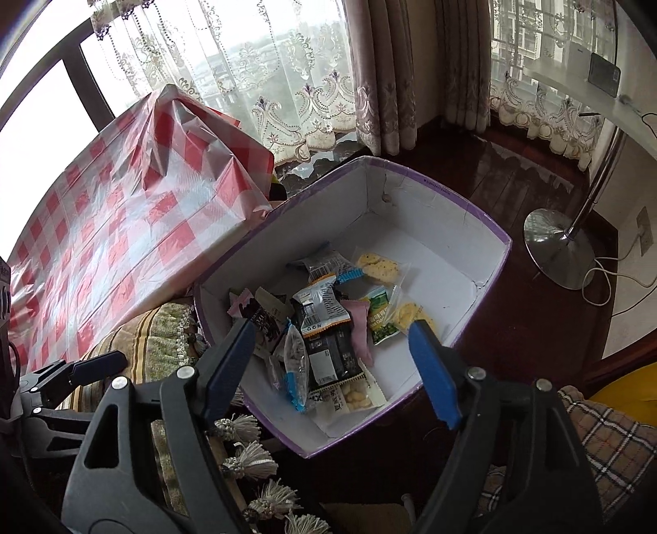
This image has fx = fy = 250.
> What depth does the camera see the green packet at 380,314 at?
a: 21 cm b: 32 cm
b
> Figure out whether the dark chocolate packet at 262,318 or the surface at 531,339 is nearer the camera.
a: the surface at 531,339 b: the dark chocolate packet at 262,318
b
> For the log: distance between the green packet at 380,314 and the dark chocolate packet at 262,318?
a: 15 cm b: 10 cm
a
> I'd like the distance from the camera to the surface at 173,217.
a: 32 cm b: 15 cm c: 22 cm d: 10 cm
a
> What is the depth value of the surface at 159,148?
a: 106 cm b: 61 cm c: 35 cm d: 20 cm
c
